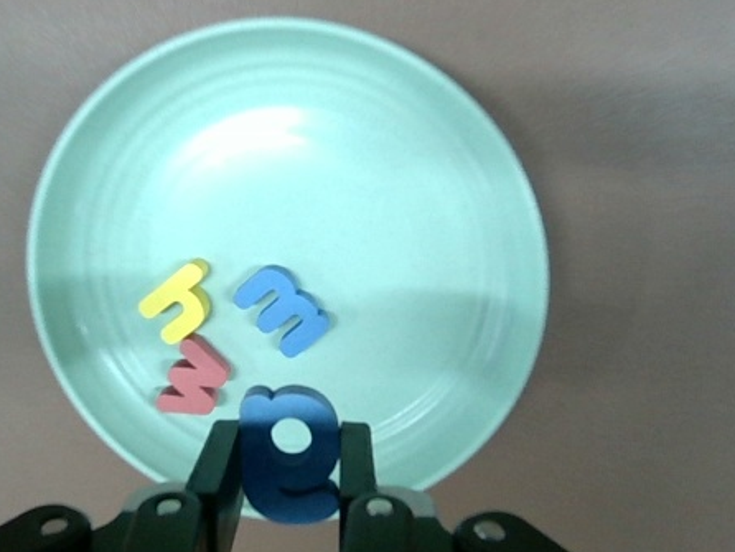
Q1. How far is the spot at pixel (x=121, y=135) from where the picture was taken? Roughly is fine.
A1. The depth is 24 centimeters.

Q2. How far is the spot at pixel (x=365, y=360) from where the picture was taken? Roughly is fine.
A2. The depth is 27 centimeters.

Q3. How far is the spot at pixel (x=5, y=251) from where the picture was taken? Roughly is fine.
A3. The depth is 27 centimeters.

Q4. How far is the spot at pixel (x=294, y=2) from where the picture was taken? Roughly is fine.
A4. The depth is 24 centimeters.

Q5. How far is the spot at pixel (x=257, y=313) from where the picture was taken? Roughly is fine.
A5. The depth is 27 centimeters.

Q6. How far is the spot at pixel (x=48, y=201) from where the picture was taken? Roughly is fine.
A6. The depth is 24 centimeters.

